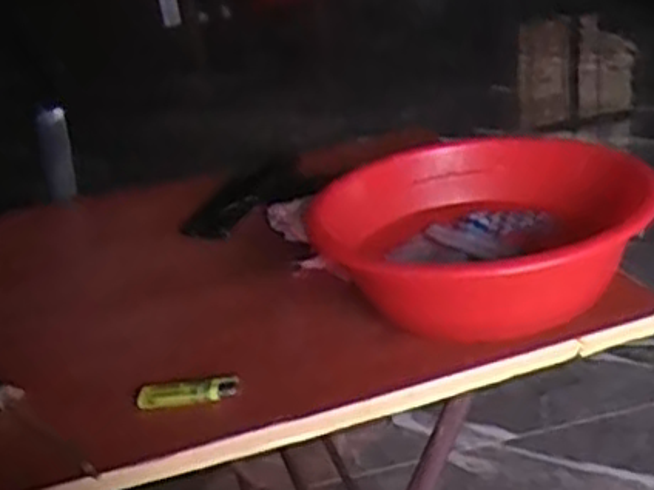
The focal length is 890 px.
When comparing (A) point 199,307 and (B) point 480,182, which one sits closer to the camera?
(A) point 199,307

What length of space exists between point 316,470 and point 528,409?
31.3cm

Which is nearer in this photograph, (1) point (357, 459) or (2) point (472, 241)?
(2) point (472, 241)

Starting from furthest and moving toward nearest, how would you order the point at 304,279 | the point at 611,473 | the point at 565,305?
1. the point at 611,473
2. the point at 304,279
3. the point at 565,305

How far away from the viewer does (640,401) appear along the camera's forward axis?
1264mm

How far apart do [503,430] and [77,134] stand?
88.7 centimetres

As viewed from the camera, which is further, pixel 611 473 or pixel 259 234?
pixel 611 473

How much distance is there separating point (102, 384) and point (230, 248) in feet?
0.665

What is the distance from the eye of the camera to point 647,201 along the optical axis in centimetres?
70.3

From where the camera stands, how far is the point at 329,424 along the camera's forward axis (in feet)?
2.128

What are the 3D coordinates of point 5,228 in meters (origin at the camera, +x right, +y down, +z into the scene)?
(-0.303, -0.015, 0.854)

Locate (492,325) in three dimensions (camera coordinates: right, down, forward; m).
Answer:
(0.130, 0.064, 0.698)

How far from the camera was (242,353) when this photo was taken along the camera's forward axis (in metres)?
0.728

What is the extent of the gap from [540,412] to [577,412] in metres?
0.056

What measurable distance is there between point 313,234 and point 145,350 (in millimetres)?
175

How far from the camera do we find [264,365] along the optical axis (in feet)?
2.332

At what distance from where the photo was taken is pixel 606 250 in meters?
0.686

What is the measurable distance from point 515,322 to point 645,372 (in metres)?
0.694

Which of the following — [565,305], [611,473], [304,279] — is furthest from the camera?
[611,473]

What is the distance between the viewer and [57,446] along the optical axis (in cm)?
70.5

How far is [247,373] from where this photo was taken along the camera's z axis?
0.702 m

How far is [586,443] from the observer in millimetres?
1180

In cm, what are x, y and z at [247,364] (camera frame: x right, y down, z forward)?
(-6.3, 9.5, 71.1)
